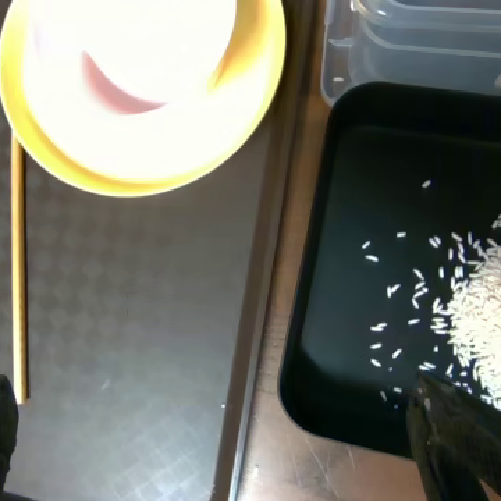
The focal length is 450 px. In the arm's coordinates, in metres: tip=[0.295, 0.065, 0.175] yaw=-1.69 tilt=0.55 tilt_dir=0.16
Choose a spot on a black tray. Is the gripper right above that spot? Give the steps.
Black tray: at (500, 148)
Where the gripper would land: (254, 335)
Error right in the image ≈ 0.143 m
Error up in the image ≈ 0.110 m
Image right, in the arm's axes = (cos(yaw), sin(yaw)) = (cos(-1.69), sin(-1.69)) = (-0.119, -0.993)
Image up, in the arm's axes = (-sin(yaw), cos(yaw)) = (0.993, -0.119)
Move = error right × image right + error up × image up = 0.143 × (-0.119, -0.993) + 0.110 × (0.993, -0.119) = (0.092, -0.155) m
New position = tip + move = (0.295, 0.065) + (0.092, -0.155) = (0.387, -0.090) m
Distance to move = √(0.092² + (-0.155)²) = 0.180 m
Lined up (within 0.02 m)? 0.180 ≥ 0.02, so no
